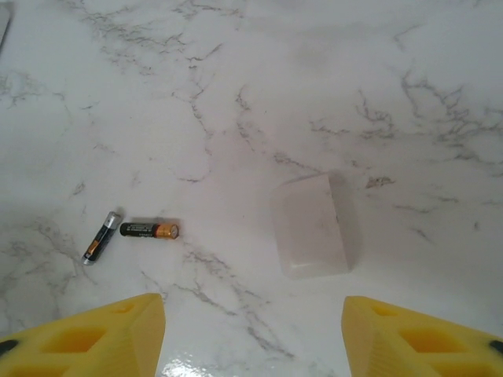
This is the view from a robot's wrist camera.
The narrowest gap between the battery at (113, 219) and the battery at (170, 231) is 1.0cm.
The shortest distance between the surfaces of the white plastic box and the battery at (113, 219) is 11.4cm.
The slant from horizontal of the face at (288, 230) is 0 degrees.
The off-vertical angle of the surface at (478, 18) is 90 degrees.
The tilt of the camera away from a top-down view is 24 degrees.
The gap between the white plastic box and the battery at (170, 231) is 6.5cm.
